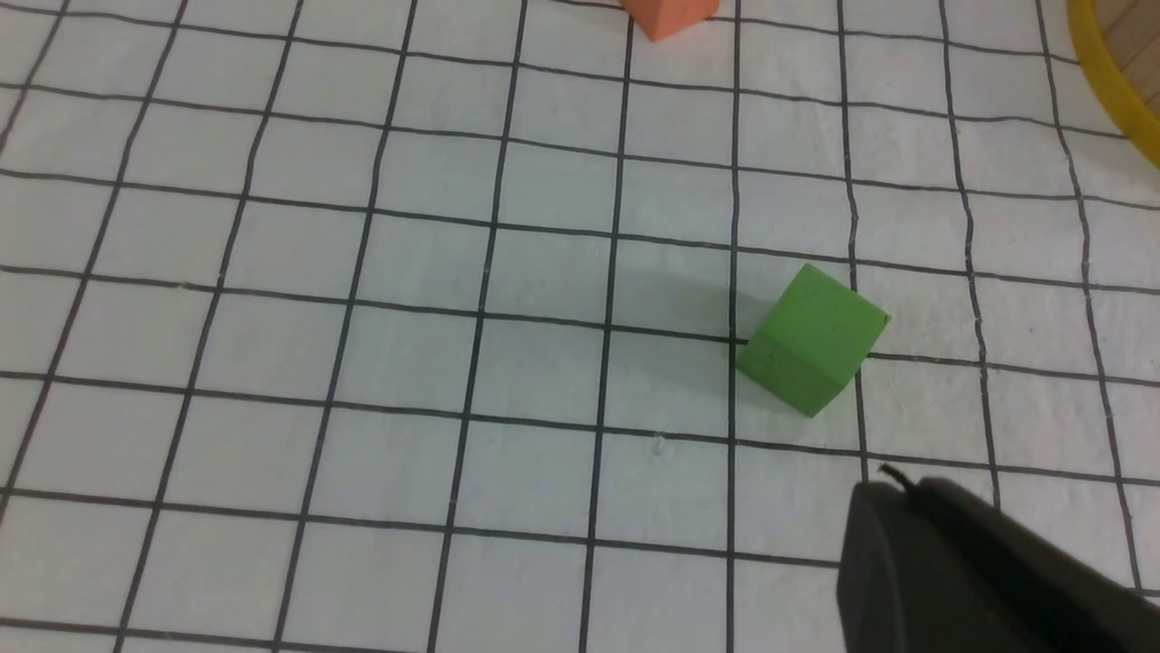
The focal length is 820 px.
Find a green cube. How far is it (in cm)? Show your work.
Position in the image: (812, 336)
Edge pixels: (774, 396), (849, 289)
Span in pixels = √((849 - 774)² + (396 - 289)²) = 131 px
Physical span ≈ 4.6 cm
Depth = focal length · physical span / span in pixels = 820 · 4.6 / 131 = 28.8 cm
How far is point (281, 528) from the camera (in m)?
0.269
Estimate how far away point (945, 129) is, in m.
0.362
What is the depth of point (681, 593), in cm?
27.3
